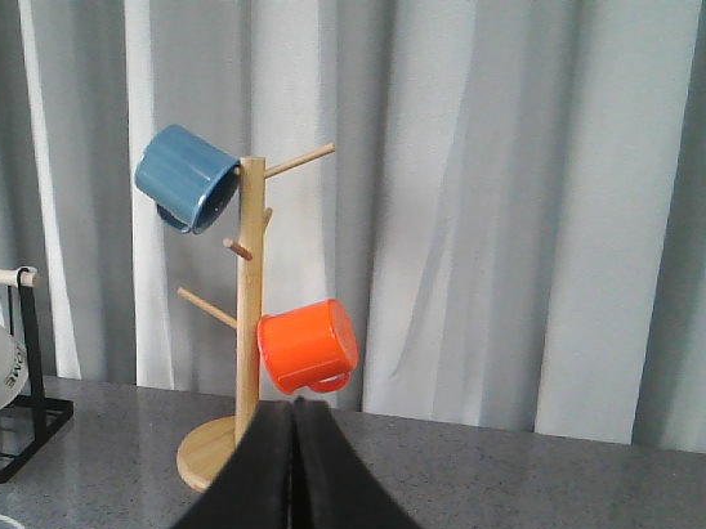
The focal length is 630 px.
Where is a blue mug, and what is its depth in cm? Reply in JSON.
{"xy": [186, 176], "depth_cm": 52.0}
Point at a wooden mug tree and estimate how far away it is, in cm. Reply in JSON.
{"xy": [249, 309], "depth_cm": 56.5}
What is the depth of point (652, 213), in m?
0.575
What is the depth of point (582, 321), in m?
0.630
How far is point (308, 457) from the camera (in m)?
0.090
